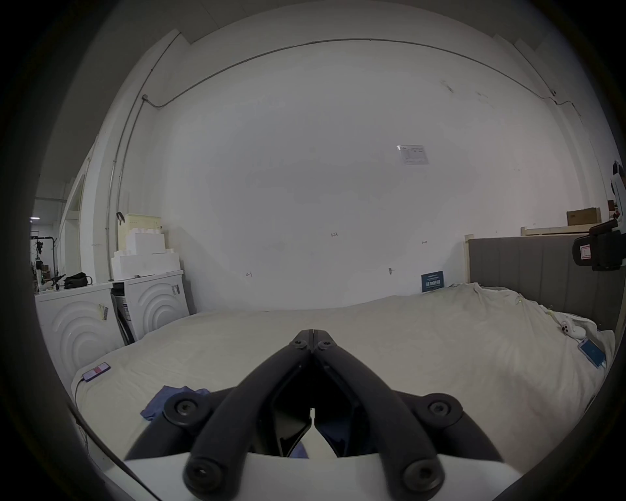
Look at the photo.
distance from camera to pixel (271, 402)? A rough figure will do. Don't use digits. Answer: fifty-two millimetres
distance from camera to pixel (253, 133)? A rough figure will do. Don't use digits. Answer: one thousand two hundred fifty-eight millimetres
distance from camera to pixel (342, 318)? A rough figure will do. Don't use digits. Answer: nine hundred seventeen millimetres
distance from camera to pixel (238, 347)? A rough figure will do. Don't use digits. Answer: six hundred seventy-two millimetres
distance from camera to pixel (185, 372)? A rough figure will do. Don't use digits. Answer: four hundred fifty-six millimetres
distance from camera to pixel (419, 292)? A rough figure will do. Don't use digits. Answer: one thousand one hundred nineteen millimetres
